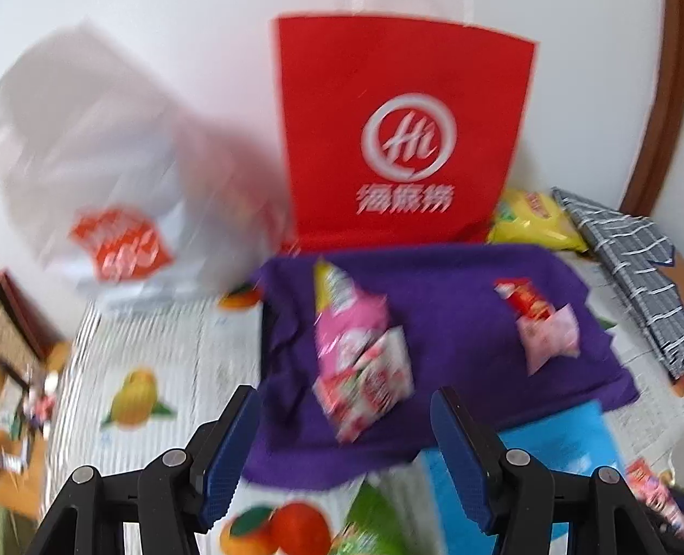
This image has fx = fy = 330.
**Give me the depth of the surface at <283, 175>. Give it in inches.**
Approximately 16.2 in

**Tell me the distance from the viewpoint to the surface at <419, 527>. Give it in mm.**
Approximately 180 mm

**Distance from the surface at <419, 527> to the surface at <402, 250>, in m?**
Approximately 0.262 m

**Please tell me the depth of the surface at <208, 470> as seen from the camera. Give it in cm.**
Approximately 6.6 cm

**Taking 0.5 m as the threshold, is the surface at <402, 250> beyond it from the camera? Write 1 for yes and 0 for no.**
0

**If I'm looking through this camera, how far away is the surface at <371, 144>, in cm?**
Approximately 28.2 cm

